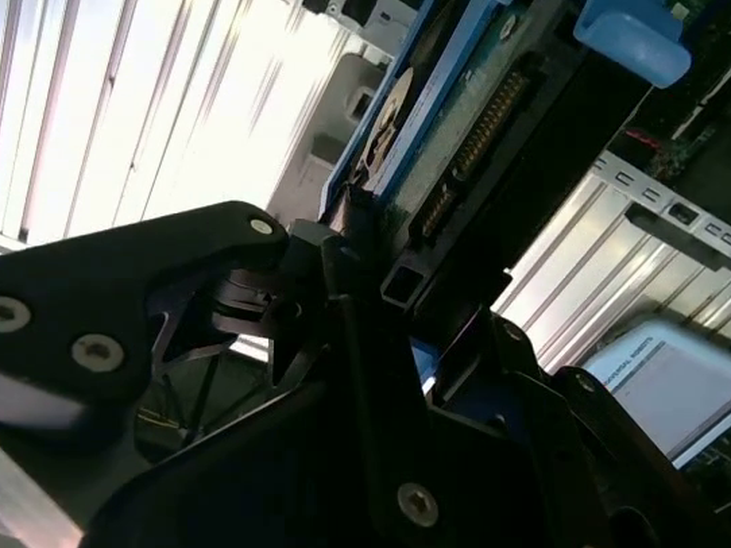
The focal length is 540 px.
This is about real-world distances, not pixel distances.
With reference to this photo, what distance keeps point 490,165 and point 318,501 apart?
0.071 meters

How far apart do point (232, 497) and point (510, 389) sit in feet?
0.189

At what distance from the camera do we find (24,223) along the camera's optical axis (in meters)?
0.526

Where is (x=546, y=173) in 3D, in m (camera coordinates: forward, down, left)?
(0.105, -0.020, -0.036)

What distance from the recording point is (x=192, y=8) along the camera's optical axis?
0.424 m

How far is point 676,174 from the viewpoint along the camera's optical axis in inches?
18.95

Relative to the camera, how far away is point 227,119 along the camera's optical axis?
1.550 feet

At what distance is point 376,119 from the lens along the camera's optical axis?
0.197 m

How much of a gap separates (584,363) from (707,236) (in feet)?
0.943

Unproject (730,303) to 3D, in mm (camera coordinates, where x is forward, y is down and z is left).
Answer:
(587, 32, -406)

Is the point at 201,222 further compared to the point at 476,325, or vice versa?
the point at 476,325

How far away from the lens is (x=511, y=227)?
0.367 ft

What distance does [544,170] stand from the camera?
0.105 m

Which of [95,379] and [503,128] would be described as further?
[503,128]

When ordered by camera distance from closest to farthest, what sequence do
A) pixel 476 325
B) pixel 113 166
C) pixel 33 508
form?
pixel 33 508
pixel 476 325
pixel 113 166

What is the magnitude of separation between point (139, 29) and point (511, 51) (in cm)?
41.8

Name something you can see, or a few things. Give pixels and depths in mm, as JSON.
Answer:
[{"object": "disk", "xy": [479, 116], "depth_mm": 108}]

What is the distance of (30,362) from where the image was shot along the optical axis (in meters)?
0.062
